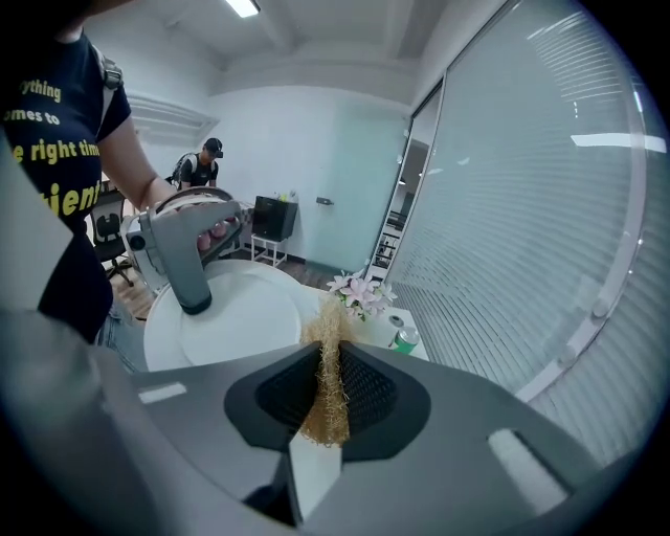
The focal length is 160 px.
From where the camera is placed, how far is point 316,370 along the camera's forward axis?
0.309 feet

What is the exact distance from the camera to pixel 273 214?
1.80 meters

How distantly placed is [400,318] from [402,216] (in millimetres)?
1753

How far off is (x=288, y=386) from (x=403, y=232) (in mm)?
1223

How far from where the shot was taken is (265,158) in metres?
1.81

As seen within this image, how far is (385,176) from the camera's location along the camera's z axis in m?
1.75

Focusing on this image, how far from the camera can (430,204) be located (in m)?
0.79

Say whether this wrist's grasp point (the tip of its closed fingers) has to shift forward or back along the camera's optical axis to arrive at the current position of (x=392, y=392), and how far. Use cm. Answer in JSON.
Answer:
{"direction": "back", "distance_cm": 5.3}

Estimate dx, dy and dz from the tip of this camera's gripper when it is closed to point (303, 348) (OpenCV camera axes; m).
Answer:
(-0.013, 0.002, -0.013)

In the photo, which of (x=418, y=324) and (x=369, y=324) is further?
(x=418, y=324)

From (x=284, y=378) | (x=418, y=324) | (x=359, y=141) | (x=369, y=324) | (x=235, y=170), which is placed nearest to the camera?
(x=284, y=378)

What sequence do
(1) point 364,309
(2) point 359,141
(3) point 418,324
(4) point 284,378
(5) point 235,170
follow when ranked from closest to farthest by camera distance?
(4) point 284,378, (1) point 364,309, (3) point 418,324, (2) point 359,141, (5) point 235,170

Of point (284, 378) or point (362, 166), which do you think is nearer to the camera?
point (284, 378)

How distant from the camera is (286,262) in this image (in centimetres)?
237.1

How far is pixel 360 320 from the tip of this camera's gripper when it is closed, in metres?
0.42

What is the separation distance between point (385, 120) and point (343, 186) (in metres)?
0.99

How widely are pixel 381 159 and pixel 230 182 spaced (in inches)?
84.96

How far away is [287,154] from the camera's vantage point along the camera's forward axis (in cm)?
177.0

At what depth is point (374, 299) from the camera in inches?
16.84

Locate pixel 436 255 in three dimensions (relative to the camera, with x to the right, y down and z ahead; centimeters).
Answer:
(48.4, -3.5, 67.1)

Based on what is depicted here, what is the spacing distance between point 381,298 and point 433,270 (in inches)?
15.66

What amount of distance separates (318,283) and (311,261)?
39.2 cm

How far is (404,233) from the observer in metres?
1.11

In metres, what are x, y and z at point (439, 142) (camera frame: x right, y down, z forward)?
(0.666, -0.762, 0.741)

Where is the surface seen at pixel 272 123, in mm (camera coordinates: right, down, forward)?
(-810, -1865, 1607)

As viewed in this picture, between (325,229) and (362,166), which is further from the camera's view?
(325,229)

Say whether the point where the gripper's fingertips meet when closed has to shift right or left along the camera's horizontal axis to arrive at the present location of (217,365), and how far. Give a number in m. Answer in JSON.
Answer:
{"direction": "left", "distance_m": 0.045}
